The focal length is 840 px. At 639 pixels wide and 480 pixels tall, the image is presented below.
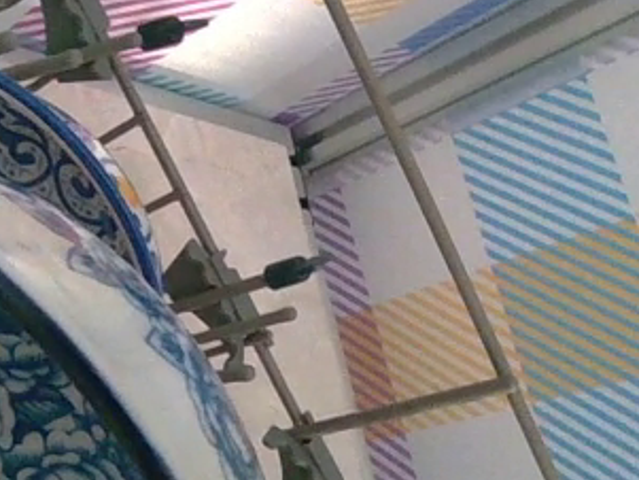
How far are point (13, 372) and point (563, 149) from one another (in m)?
0.438

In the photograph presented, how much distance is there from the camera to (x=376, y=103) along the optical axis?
25.3cm

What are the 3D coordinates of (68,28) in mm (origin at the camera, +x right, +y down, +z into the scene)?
(-84, -70, 276)

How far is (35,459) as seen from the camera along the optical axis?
0.122m

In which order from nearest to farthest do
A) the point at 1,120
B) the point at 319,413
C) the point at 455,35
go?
the point at 1,120 → the point at 319,413 → the point at 455,35

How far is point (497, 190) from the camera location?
528 mm

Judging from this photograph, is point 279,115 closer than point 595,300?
No

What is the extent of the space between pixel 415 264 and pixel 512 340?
3.19 inches

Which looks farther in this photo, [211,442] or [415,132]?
[415,132]

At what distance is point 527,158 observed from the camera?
1.702ft

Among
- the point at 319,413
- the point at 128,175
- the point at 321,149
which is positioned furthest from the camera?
the point at 321,149

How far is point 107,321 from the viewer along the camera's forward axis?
0.068 metres

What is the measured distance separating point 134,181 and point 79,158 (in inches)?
8.47

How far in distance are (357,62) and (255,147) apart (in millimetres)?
247

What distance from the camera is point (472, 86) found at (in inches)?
20.36

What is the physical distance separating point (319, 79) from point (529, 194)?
145 millimetres

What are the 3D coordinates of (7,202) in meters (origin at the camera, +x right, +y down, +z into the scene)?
(-0.029, -0.004, 0.076)

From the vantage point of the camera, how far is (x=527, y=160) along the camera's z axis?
20.42 inches

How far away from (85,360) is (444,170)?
19.71 inches

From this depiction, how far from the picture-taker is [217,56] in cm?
45.6

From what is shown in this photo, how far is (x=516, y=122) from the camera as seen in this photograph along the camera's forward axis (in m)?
0.525

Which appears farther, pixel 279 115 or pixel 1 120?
pixel 279 115

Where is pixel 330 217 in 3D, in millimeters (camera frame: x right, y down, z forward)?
(6, -15, 590)
